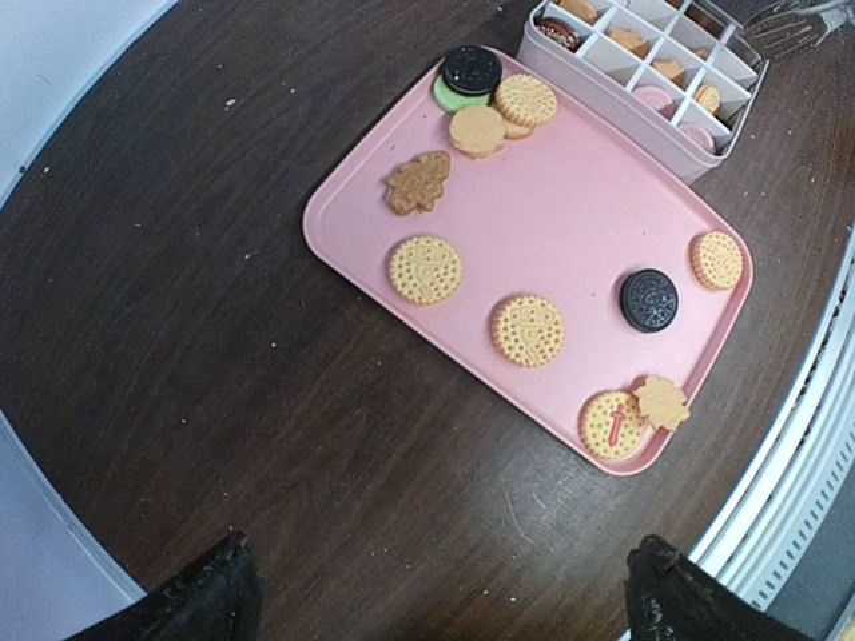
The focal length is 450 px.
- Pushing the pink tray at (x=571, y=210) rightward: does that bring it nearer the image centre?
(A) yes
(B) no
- B
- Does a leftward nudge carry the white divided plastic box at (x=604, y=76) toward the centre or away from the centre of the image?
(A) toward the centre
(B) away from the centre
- A
